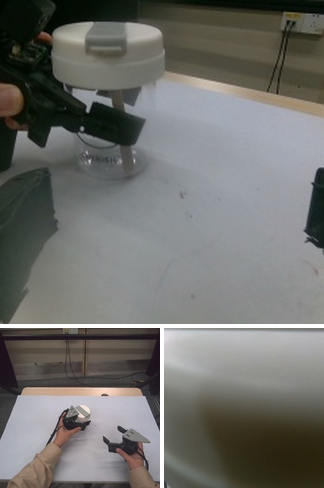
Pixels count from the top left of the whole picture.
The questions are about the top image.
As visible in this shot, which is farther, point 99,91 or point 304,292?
point 99,91

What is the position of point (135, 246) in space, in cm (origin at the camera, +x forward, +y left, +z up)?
(19.1, 1.7, -5.5)

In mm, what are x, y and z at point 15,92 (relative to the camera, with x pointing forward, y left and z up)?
(168, 86, 41)

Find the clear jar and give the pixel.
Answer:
(108, 144)

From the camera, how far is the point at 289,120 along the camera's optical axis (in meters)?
0.35

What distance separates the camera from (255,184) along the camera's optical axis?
0.817 feet

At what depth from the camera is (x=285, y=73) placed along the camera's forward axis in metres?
1.40

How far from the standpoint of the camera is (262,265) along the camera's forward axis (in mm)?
181

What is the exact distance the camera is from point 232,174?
10.21 inches

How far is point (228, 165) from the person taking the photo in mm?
271

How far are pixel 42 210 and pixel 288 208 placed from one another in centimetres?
19.3

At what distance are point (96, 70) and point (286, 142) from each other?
0.22m

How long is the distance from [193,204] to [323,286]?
9.7cm

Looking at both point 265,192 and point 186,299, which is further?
point 265,192

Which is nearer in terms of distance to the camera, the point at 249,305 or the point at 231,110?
the point at 249,305

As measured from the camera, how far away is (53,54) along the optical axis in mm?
189

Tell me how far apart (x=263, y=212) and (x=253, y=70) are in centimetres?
138.1

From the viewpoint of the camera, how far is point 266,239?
19.9 cm
